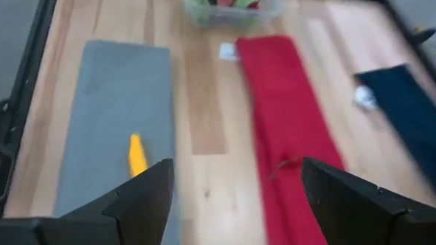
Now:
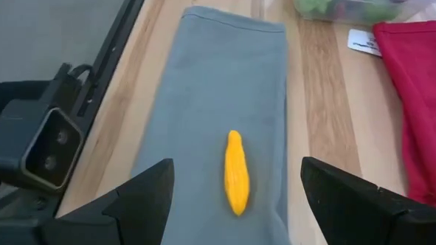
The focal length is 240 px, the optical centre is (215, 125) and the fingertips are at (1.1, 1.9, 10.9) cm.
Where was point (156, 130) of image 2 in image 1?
[74, 144]
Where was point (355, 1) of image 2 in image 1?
[226, 15]
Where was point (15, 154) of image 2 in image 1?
out of view
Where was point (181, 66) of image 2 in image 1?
[89, 91]
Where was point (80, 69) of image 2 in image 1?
[0, 106]
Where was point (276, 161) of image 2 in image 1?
[166, 150]
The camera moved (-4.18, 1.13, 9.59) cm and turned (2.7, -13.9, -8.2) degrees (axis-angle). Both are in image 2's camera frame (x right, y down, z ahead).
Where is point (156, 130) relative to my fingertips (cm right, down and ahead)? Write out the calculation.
Match in image 1: (74, 144)
Lens distortion: small, but there's too little parallax to triangulate reliably
Estimated depth ~ 19.5 cm
Right of the camera = (x - centre x) * depth / focal length = (156 - 215) * 19.5 / 240 = -4.8 cm
Down from the camera = (y - centre y) * depth / focal length = (130 - 125) * 19.5 / 240 = 0.4 cm
From the fingertips = (right, down, depth) - fingertips = (-4.8, 0.4, 19.5) - (1.1, 1.9, 10.9) = (-5.9, -1.5, 8.6) cm
Between the fingers? no
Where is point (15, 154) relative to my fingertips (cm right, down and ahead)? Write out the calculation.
Match in image 1: out of view, so can't triangulate
Estimated depth ~ 12.4 cm
Right of the camera ~ -10.5 cm
Down from the camera ~ 1.5 cm
From the fingertips = (right, down, depth) - fingertips = (-10.5, 1.5, 12.4) - (1.1, 1.9, 10.9) = (-11.6, -0.4, 1.5) cm
Between the fingers? no
